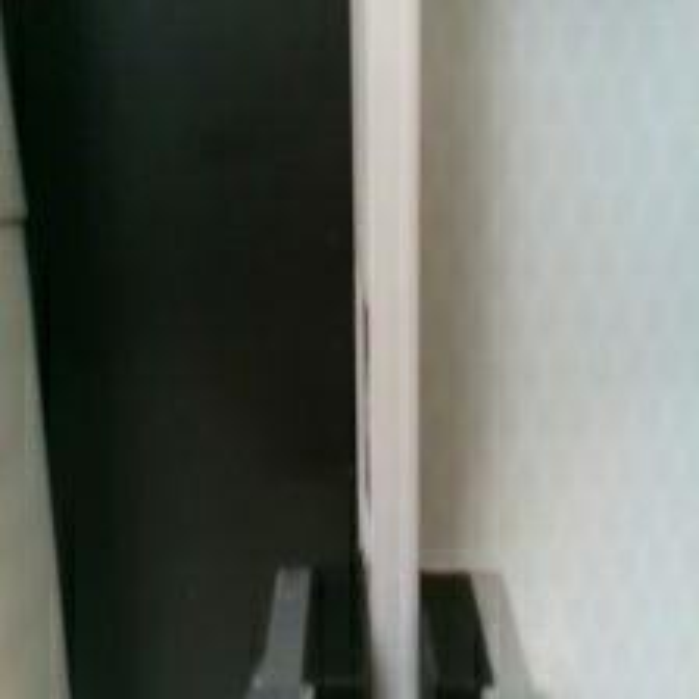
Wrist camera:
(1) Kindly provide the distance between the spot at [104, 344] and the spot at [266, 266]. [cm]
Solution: 3.5 cm or so.
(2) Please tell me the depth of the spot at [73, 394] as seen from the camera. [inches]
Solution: About 4.1 in from the camera.
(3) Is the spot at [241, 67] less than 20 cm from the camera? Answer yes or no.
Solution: Yes.
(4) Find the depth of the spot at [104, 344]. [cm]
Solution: 10.3 cm.
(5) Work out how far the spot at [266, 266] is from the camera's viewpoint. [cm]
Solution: I'd say 10.2 cm.
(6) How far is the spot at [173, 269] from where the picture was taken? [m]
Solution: 0.102 m, roughly.
